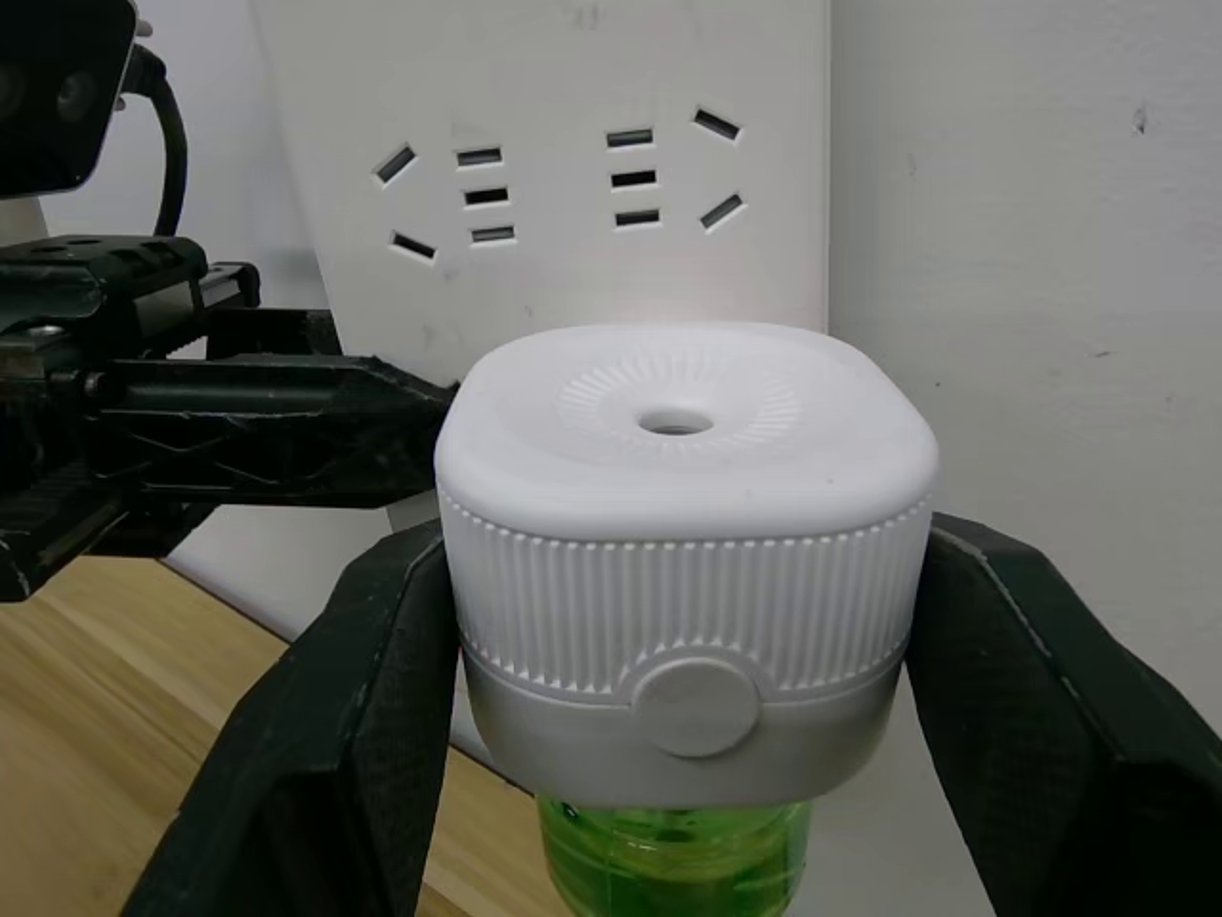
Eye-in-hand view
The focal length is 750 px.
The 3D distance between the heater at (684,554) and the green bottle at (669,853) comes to five centimetres.
